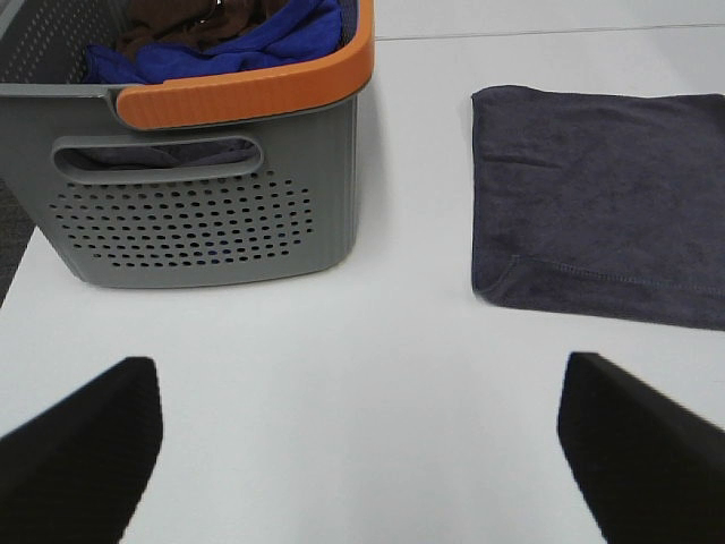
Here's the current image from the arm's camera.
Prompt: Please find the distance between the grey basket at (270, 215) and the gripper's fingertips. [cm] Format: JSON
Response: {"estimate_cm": 28}

